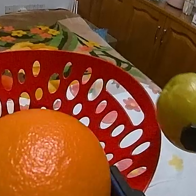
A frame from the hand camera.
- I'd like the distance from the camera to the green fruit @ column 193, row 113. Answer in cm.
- 13.5 centimeters
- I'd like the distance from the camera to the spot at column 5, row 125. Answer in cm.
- 8.7 centimeters
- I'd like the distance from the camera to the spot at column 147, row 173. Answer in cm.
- 16.2 centimeters
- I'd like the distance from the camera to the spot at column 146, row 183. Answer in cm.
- 15.0 centimeters
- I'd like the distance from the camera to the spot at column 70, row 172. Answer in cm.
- 8.0 centimeters
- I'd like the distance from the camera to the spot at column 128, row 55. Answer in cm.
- 179.0 centimeters
